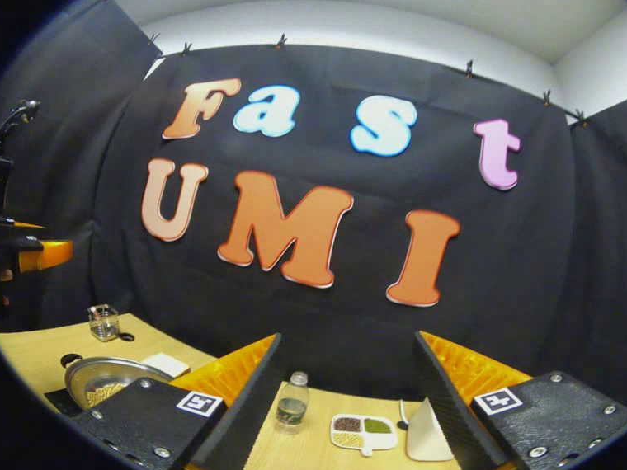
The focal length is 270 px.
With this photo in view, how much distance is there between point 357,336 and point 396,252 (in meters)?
0.299

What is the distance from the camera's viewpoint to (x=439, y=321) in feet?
2.303

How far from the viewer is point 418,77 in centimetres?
74.3

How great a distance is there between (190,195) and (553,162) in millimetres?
1298

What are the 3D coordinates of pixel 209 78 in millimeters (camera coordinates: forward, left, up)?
(852, 429, 698)

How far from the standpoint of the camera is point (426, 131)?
735 millimetres

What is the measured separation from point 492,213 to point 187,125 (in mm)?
1083

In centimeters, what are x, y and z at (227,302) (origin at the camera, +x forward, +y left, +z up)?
(80.8, 27.6, -23.7)

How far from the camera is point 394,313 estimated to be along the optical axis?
0.724 metres

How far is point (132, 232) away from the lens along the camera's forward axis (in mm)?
847

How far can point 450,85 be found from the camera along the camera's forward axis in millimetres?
727

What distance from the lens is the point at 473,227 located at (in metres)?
0.702

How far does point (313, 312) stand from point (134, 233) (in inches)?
28.31

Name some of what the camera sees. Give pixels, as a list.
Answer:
- divided dish [362, 431]
- small bottle [292, 404]
- white container [426, 432]

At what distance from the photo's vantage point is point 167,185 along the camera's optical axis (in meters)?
0.846
